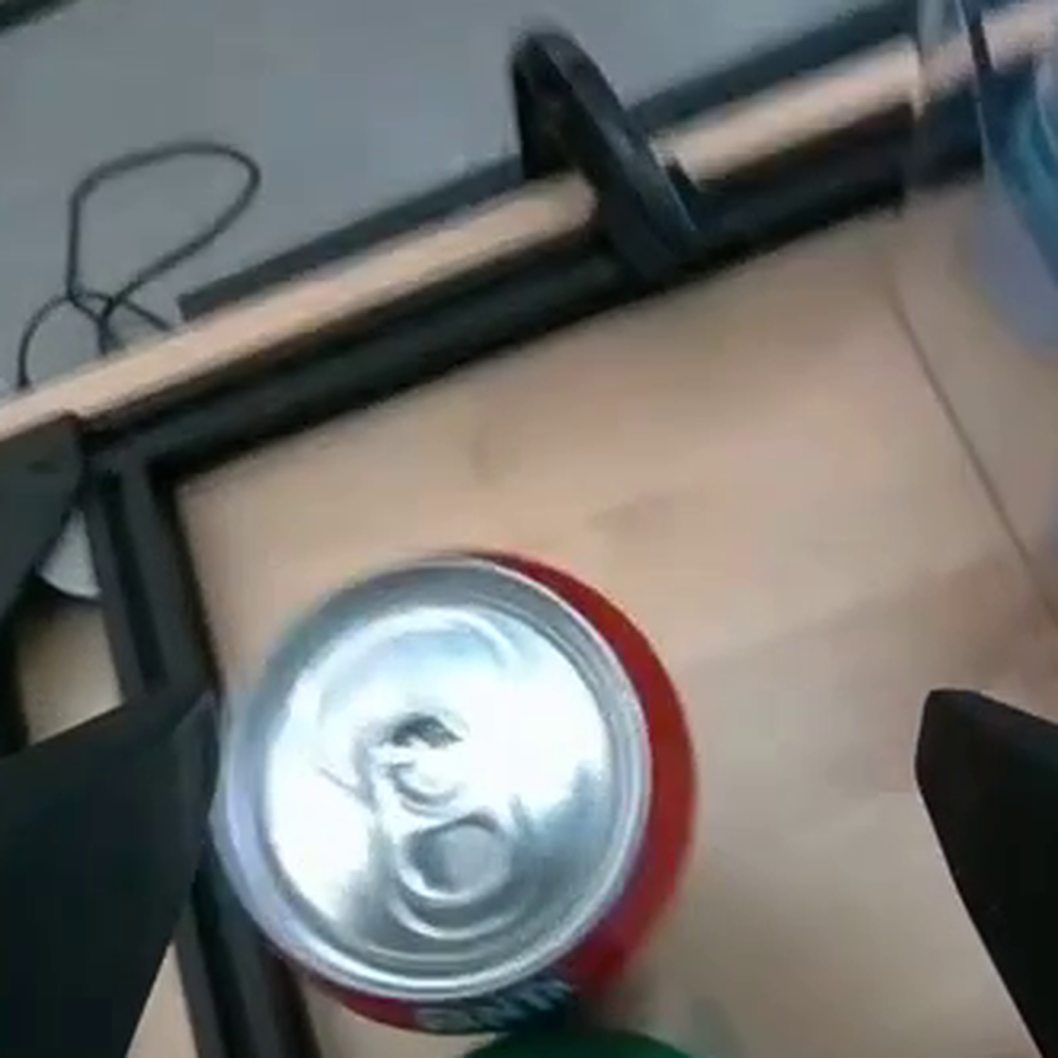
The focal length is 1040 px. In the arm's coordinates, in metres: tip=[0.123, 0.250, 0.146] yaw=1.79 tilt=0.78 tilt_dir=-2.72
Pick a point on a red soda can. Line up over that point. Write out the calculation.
Red soda can: pixel (445, 784)
Where the gripper would land: (593, 775)
Error right in the image ≈ -0.019 m
Error up in the image ≈ -0.001 m
Image right, in the arm's axes = (cos(yaw), sin(yaw)) = (cos(1.79), sin(1.79)) = (-0.217, 0.976)
Image up, in the arm's axes = (-sin(yaw), cos(yaw)) = (-0.976, -0.217)
Move = error right * image right + error up * image up = -0.019 * (-0.217, 0.976) + (-0.001) * (-0.976, -0.217) = (0.005, -0.018) m
Goal = tip + move = (0.123, 0.250) + (0.005, -0.018) = (0.128, 0.232) m
Distance to move = sqrt(0.005^2 + (-0.018)^2) = 0.019 m
Lined up before the move (within 0.02 m)? 0.019 < 0.02, so yes
